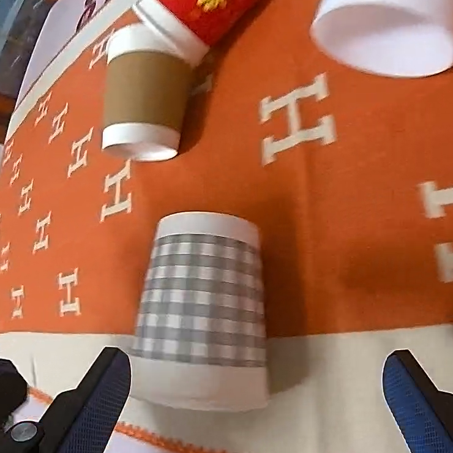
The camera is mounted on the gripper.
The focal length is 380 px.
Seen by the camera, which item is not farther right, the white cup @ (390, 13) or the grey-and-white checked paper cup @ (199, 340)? The grey-and-white checked paper cup
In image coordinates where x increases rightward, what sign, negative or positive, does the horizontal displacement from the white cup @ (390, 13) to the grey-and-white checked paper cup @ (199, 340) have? Negative
